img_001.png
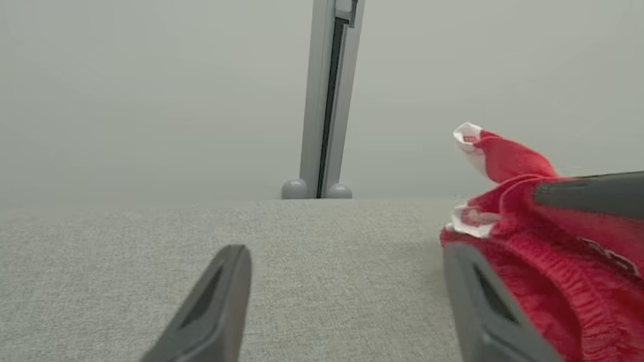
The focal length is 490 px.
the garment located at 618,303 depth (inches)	9.1
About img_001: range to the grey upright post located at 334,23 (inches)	26.9
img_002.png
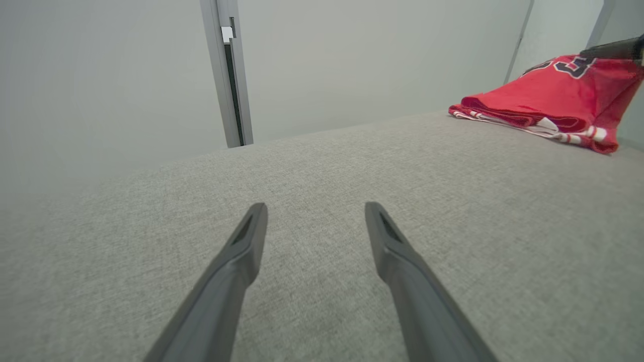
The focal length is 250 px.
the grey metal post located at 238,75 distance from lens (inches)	20.7
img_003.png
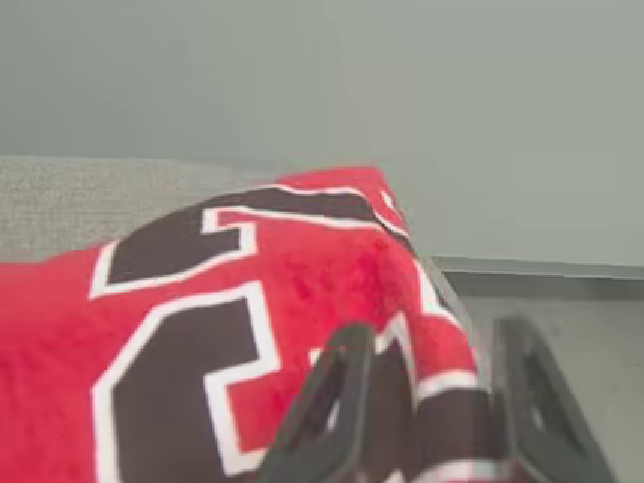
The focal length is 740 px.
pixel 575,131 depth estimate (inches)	24.8
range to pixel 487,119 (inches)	23.9
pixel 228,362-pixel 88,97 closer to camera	pixel 228,362
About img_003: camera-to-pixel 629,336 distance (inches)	29.8
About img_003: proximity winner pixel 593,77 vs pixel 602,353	pixel 593,77
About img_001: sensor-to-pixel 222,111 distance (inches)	27.7
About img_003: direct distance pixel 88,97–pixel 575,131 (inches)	15.4
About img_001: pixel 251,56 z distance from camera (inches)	26.7
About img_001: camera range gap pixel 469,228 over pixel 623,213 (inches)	2.7
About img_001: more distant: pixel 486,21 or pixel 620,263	pixel 486,21
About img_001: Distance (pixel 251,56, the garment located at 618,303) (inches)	21.9
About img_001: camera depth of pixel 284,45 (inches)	26.7
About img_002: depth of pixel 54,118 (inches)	16.3
